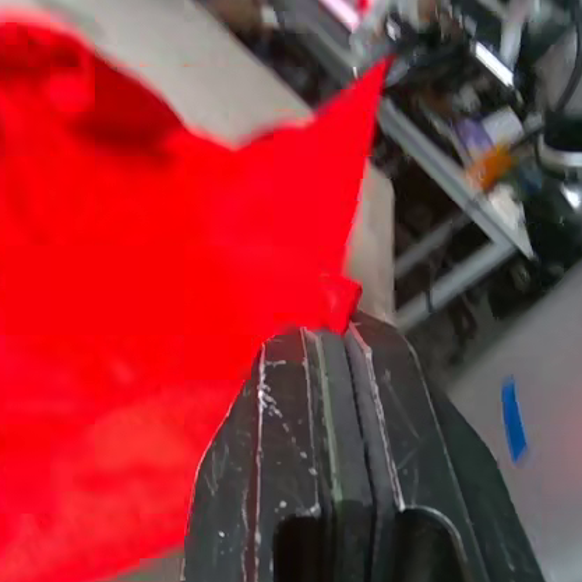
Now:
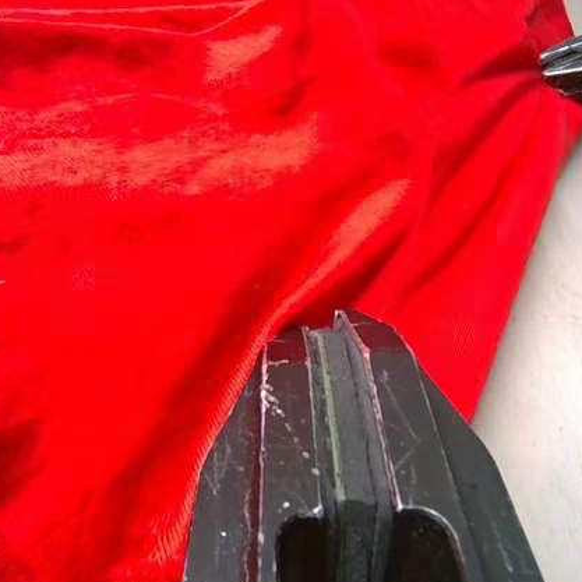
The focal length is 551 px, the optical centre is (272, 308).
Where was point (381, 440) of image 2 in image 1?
on the gripper
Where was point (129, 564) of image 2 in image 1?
out of view
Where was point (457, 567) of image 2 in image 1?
on the gripper
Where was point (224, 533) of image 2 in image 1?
on the gripper
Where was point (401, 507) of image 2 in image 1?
on the gripper
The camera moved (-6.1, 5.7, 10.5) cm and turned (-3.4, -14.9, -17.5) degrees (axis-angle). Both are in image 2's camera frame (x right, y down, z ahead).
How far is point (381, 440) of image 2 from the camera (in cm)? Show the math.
Match in image 1: it moves with the camera, so can't triangulate
Depth by eye ≈ 6.2 cm
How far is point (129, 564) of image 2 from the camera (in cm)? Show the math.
Match in image 1: out of view, so can't triangulate
Depth by eye ≈ 7.2 cm
